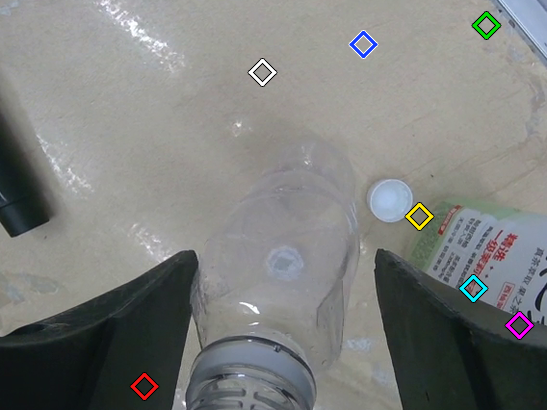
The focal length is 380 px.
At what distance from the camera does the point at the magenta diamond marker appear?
2.9 inches
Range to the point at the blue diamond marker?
10.3 inches
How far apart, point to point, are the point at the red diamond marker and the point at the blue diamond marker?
9.8 inches
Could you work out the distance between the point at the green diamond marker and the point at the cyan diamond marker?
7.5 inches
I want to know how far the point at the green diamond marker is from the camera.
10.3 inches
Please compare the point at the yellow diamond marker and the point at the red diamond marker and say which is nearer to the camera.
the point at the red diamond marker
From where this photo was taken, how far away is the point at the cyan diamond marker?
7.8 inches
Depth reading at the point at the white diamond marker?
10.4 inches
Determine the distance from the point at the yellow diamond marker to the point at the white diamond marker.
6.2 inches
